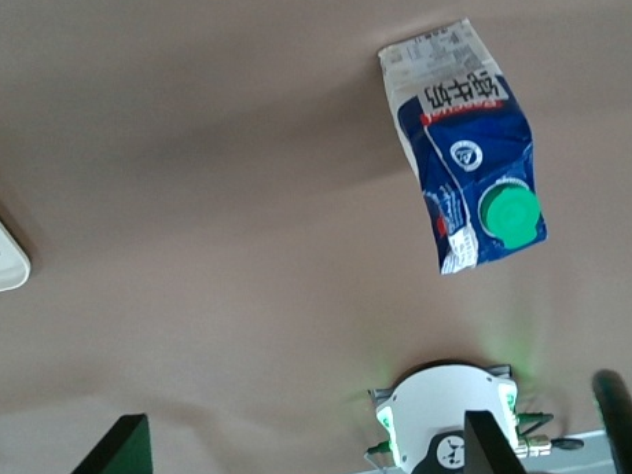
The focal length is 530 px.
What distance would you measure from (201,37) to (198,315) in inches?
12.55

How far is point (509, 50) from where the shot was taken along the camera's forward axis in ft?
1.389

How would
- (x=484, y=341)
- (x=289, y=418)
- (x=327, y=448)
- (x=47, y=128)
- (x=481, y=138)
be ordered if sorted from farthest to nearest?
(x=327, y=448) → (x=289, y=418) → (x=484, y=341) → (x=47, y=128) → (x=481, y=138)

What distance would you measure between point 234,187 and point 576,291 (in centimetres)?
40.1

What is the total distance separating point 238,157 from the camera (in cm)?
48.8

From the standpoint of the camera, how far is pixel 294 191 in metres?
0.511

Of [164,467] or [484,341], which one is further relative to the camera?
[164,467]

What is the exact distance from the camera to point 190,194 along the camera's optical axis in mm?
514

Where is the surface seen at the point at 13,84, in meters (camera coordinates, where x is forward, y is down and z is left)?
(0.446, -0.126, 0.250)

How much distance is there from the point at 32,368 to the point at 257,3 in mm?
537

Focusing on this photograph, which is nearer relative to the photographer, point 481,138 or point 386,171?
point 481,138

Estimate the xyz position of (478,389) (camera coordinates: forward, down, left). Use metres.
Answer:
(0.651, 0.189, -0.202)

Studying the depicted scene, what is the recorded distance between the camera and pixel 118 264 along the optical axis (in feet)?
1.872

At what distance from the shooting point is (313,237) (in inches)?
21.48

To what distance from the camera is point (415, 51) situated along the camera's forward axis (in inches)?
15.69

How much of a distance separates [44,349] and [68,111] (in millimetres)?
333

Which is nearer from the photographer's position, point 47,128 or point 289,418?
point 47,128

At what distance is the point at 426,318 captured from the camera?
24.48 inches

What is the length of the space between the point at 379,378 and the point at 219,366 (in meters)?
0.206

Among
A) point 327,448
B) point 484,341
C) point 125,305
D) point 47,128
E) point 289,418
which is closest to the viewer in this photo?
point 47,128

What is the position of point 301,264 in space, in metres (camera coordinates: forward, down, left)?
(0.569, 0.029, 0.015)

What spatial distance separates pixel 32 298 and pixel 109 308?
8.2 centimetres

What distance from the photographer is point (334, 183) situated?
0.505 meters
